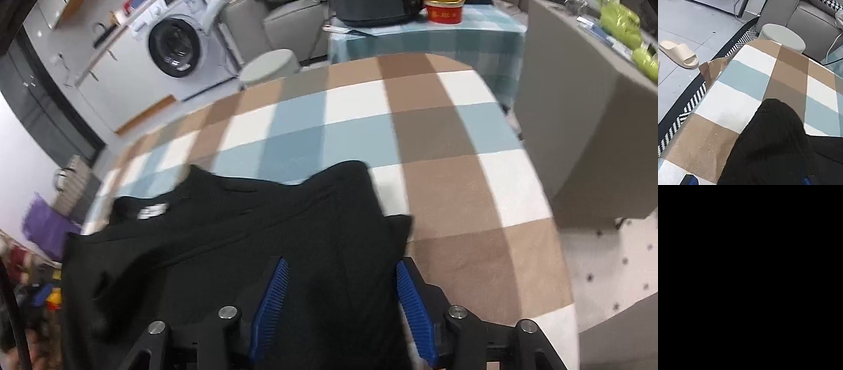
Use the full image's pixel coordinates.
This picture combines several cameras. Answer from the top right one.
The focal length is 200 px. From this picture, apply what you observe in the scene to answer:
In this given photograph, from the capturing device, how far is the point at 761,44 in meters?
0.448

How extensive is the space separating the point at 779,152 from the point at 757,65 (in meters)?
0.208

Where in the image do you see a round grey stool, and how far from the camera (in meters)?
(782, 34), 1.323 meters

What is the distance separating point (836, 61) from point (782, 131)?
1269mm

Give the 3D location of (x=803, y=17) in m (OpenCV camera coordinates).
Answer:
(0.385, -0.568, 1.391)

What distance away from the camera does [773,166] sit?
193 mm

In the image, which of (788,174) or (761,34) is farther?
(761,34)

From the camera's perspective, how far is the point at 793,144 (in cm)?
22.0

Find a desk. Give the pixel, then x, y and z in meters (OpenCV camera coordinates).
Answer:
(787, 75), at (0.071, -0.035, 0.393)

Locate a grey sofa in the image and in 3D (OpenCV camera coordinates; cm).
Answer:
(816, 17), at (48.3, -57.6, 137.3)

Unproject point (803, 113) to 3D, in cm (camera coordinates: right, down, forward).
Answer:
(8.8, 3.3, 32.8)

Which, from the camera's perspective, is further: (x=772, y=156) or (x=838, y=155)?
(x=838, y=155)

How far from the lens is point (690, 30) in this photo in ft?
4.751

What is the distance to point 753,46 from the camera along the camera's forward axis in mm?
426

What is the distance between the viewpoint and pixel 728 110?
0.899ft

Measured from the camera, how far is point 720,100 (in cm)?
28.3

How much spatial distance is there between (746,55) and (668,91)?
2.299ft

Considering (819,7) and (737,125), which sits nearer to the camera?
(737,125)

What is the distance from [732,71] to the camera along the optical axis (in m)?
0.338

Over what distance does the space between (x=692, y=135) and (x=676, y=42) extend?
1183 millimetres
